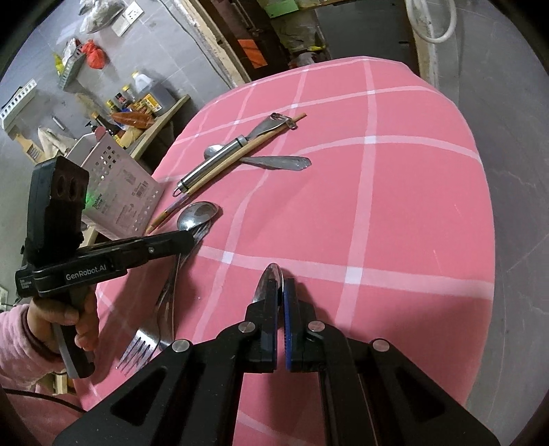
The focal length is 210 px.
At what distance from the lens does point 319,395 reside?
85 millimetres

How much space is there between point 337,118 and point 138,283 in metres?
0.277

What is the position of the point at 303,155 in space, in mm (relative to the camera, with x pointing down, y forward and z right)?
(-66, 175, 24)

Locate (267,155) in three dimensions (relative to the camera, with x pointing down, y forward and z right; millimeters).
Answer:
(-80, 213, -9)

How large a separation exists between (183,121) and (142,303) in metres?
0.936

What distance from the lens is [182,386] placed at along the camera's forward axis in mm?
49

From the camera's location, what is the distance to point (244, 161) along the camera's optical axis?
0.726 ft

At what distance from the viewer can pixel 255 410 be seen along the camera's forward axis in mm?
92

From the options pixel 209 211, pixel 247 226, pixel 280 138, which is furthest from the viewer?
pixel 280 138

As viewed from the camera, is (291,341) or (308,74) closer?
(291,341)

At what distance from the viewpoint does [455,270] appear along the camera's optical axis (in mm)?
81

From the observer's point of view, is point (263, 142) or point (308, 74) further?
point (308, 74)

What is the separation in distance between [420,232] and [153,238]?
19.2 cm

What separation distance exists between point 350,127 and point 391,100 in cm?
6.5

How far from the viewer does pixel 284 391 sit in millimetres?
93

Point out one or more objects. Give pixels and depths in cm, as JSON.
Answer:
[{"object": "fork", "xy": [140, 347], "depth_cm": 14.7}]

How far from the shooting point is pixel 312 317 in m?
0.091

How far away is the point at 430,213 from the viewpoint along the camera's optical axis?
0.100 m
